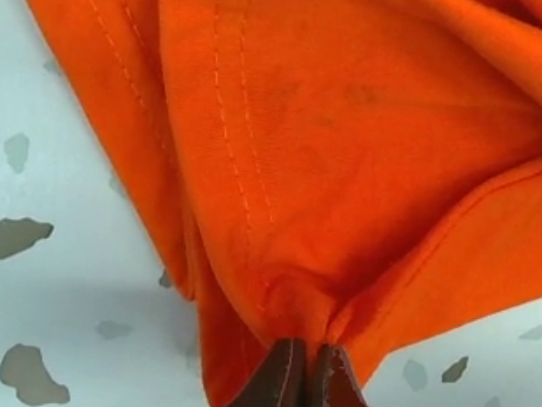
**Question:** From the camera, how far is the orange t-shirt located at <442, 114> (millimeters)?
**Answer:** Its depth is about 169 mm.

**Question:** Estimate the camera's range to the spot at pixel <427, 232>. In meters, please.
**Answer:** Roughly 0.174 m from the viewpoint.

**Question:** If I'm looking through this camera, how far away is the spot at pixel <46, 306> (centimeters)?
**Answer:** 16.5 cm.

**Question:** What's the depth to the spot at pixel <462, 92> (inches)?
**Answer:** It's 6.5 in away.

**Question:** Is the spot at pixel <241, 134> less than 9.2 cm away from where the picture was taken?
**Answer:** No.

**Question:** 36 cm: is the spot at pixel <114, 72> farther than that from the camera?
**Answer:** No.

